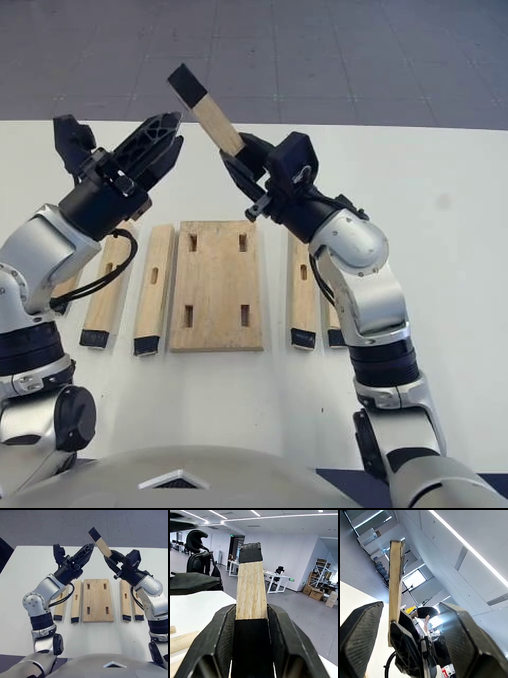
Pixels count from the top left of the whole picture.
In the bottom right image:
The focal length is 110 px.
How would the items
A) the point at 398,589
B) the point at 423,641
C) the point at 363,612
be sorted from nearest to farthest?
1. the point at 363,612
2. the point at 398,589
3. the point at 423,641

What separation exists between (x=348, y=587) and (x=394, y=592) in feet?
1.740

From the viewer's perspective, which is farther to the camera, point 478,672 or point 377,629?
point 377,629

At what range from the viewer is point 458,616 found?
68mm

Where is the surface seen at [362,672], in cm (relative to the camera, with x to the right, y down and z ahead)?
(-3.6, 4.6, 5.6)

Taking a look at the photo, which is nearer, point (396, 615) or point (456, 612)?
point (456, 612)

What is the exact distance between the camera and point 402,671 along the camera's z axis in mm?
145

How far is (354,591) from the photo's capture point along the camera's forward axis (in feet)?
1.772

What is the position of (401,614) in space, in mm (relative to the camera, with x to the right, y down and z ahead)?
(-36, 33, 165)

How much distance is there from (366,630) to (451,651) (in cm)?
5.9

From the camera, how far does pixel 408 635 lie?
0.126 meters

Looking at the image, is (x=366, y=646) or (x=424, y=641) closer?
(x=366, y=646)

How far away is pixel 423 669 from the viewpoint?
13.3 centimetres

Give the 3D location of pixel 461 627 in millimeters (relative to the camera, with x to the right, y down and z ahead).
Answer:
(21, 19, 62)

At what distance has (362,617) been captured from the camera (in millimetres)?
60

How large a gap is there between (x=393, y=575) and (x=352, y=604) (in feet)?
1.503

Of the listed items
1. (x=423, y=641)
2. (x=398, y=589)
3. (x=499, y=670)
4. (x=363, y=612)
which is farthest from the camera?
(x=423, y=641)

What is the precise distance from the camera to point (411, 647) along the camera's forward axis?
12.5cm

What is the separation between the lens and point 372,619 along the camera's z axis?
0.241 feet

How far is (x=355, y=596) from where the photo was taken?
0.517 meters

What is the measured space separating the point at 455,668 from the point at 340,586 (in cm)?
55.7

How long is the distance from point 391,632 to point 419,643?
0.070 meters

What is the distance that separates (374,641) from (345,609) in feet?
1.345
